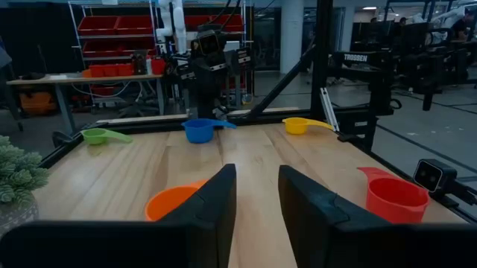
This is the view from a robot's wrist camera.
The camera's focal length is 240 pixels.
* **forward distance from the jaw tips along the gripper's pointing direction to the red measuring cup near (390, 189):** 226 millimetres
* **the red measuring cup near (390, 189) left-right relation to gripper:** right
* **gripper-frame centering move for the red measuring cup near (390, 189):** 222 millimetres to the right and 149 millimetres down
